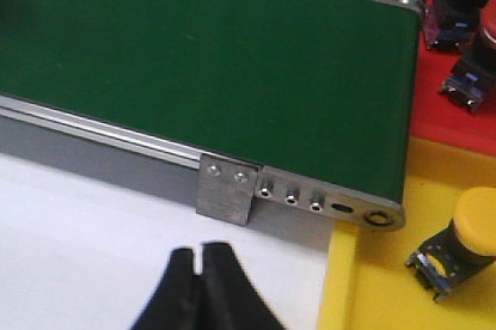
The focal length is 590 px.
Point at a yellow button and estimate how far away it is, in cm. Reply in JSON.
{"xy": [490, 221], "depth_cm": 29.7}
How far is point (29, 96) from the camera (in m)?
0.338
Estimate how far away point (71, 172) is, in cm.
39.2
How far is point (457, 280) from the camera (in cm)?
32.3
